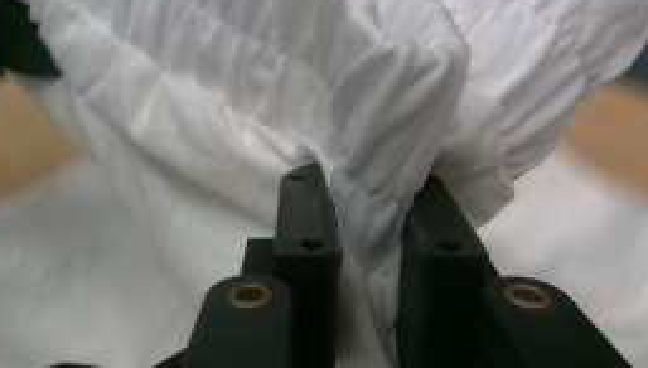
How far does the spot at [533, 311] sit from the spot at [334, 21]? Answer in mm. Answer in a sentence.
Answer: The 3D distance between the spot at [334, 21] and the spot at [533, 311] comes to 62 millimeters.
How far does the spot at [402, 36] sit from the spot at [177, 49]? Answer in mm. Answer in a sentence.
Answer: The 3D distance between the spot at [177, 49] and the spot at [402, 36] comes to 62 millimeters.
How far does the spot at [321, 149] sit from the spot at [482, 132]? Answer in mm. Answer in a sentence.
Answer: The 3D distance between the spot at [482, 132] and the spot at [321, 149] comes to 32 millimeters.
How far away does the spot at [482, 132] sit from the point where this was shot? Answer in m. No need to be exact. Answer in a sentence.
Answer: The spot at [482, 132] lies at roughly 0.10 meters from the camera.
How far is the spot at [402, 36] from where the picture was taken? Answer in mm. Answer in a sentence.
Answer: The z-distance from the camera to the spot at [402, 36] is 96 millimeters.
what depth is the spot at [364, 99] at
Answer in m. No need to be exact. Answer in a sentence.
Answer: Looking through the camera, the spot at [364, 99] is about 0.09 meters away.
